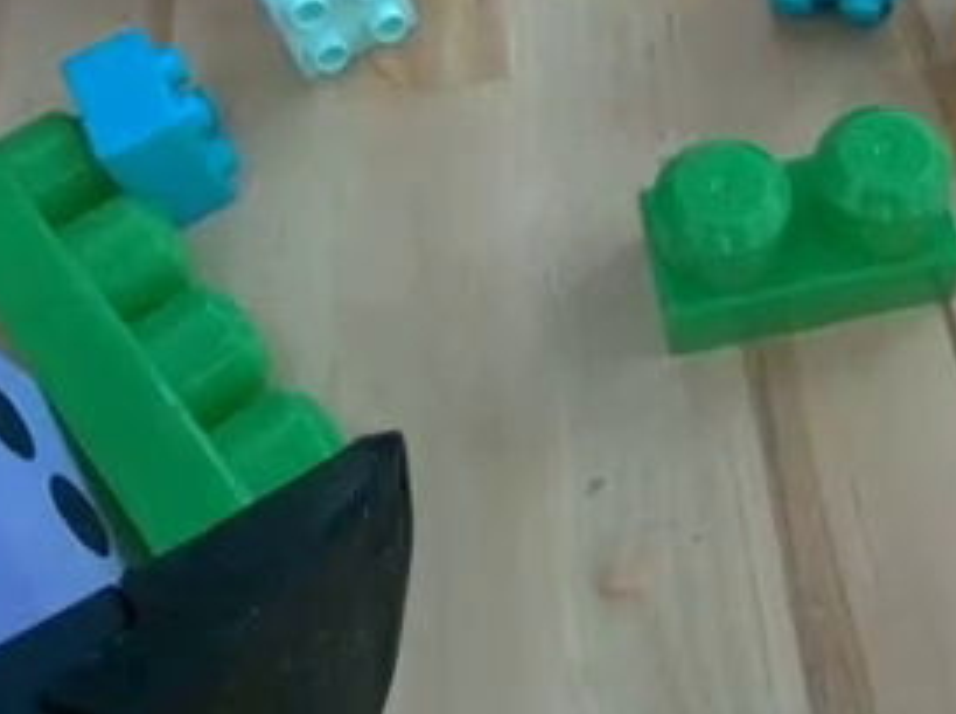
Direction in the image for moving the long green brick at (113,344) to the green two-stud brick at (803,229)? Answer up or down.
up

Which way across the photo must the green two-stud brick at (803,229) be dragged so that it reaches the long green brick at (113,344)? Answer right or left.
left

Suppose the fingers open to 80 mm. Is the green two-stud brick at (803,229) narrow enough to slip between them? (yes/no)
yes

